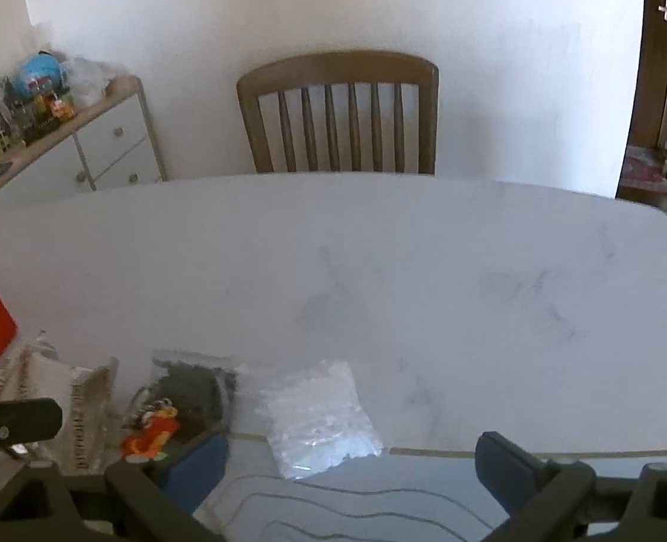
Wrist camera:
[INFO] 3D dist pixel x=173, y=18 to pixel x=133, y=176: 429mm.
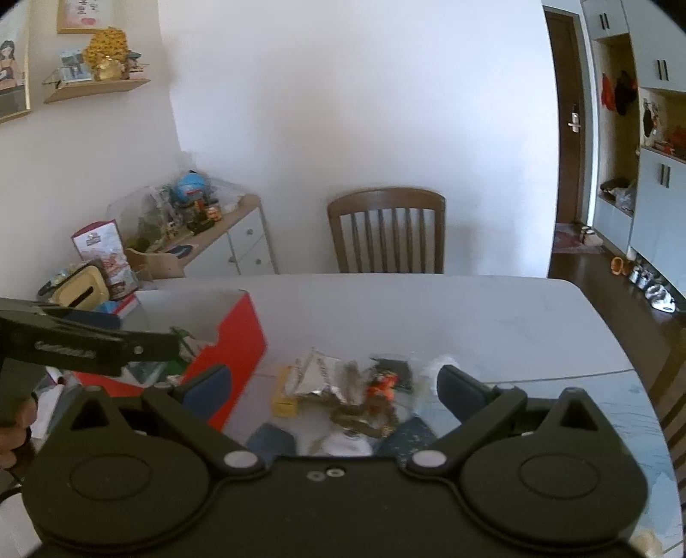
[INFO] 3D dist pixel x=354, y=504 to pixel x=326, y=441: 308mm.
